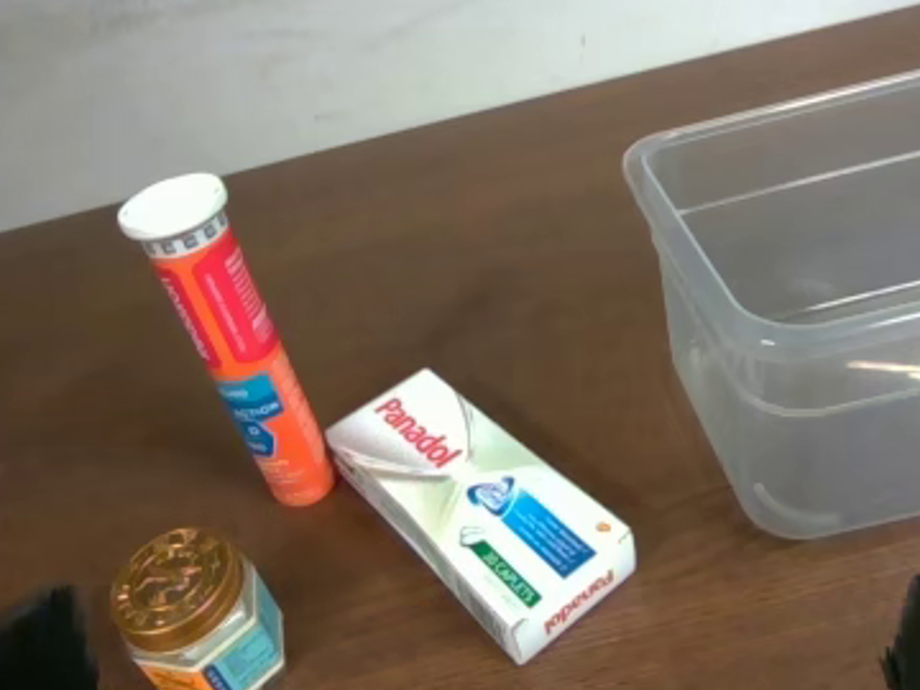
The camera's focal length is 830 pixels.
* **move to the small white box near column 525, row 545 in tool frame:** 8 millimetres right, then 107 millimetres down, then 139 millimetres forward
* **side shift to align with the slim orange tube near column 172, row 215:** 101 millimetres left
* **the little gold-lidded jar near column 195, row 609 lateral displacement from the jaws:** 89 millimetres left
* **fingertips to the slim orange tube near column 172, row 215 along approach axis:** 175 millimetres
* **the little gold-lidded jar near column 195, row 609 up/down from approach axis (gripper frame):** 108 millimetres down
